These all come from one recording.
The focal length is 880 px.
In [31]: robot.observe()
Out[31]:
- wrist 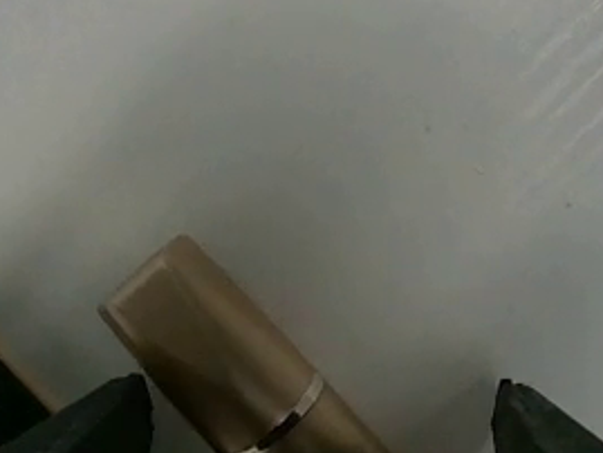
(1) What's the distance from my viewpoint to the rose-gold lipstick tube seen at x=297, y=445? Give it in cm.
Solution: 13.8
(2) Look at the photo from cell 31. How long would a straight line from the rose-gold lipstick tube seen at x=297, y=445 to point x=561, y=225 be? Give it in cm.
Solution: 5.7
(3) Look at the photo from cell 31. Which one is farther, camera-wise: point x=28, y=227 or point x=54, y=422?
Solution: point x=28, y=227
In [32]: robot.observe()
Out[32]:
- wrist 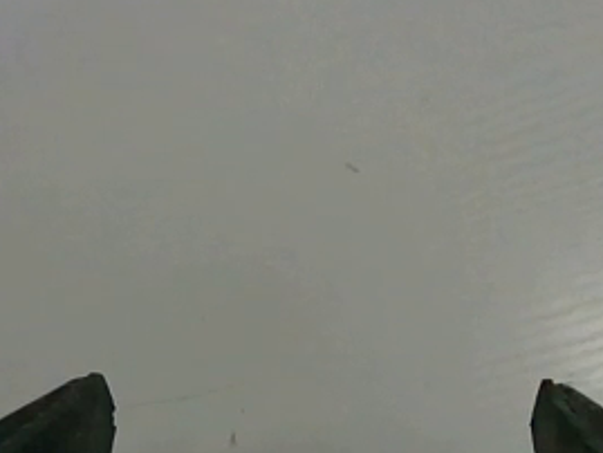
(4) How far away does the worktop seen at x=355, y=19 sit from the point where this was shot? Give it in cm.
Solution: 29.9
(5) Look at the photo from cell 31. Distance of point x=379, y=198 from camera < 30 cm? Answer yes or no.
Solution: yes
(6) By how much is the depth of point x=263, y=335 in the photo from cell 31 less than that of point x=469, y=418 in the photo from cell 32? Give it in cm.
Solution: 12.4
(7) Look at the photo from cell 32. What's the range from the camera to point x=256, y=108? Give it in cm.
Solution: 29.8
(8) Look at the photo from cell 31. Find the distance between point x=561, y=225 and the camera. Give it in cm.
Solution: 14.4
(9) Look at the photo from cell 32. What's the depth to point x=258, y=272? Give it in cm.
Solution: 28.5
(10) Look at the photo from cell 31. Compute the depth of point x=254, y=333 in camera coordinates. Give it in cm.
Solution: 13.8
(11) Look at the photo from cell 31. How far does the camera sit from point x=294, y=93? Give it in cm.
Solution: 14.2
